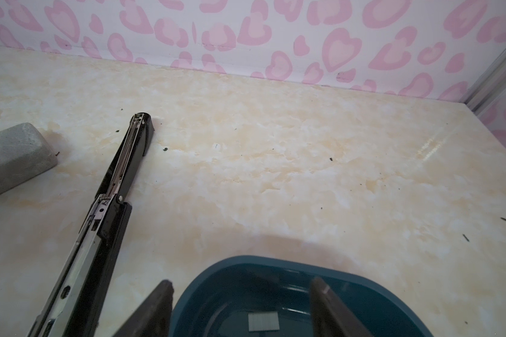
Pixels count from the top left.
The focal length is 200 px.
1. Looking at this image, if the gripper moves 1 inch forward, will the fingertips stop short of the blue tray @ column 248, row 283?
yes
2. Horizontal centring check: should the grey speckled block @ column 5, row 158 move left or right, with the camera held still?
right
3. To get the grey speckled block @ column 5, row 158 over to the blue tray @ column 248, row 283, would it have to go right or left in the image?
right
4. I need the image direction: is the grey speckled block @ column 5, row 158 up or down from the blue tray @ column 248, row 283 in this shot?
up
